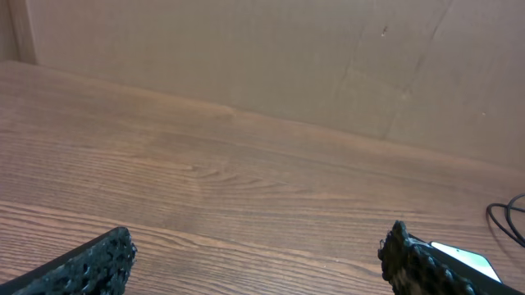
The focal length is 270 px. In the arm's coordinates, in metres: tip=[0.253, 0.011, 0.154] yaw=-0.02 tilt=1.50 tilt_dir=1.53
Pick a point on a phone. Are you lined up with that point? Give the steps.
Phone: pixel (474, 258)
Spot straight below the gripper: below the picture
Offset right in the picture ≈ 0.317 m
Offset up in the picture ≈ 0.159 m
Picture right, in the arm's axes = (cos(yaw), sin(yaw)) = (cos(-0.02), sin(-0.02)) = (1.000, -0.020)
Picture up, in the arm's axes = (-sin(yaw), cos(yaw)) = (0.020, 1.000)
Move = offset right · picture right + offset up · picture up = 0.317 · (1.000, -0.020) + 0.159 · (0.020, 1.000) = (0.320, 0.153) m
Goal = tip + move = (0.253, 0.011) + (0.320, 0.153) = (0.573, 0.164) m
Distance to move = √(0.320² + 0.153²) = 0.355 m
Lined up (within 0.02 m)? 0.355 ≥ 0.02, so no
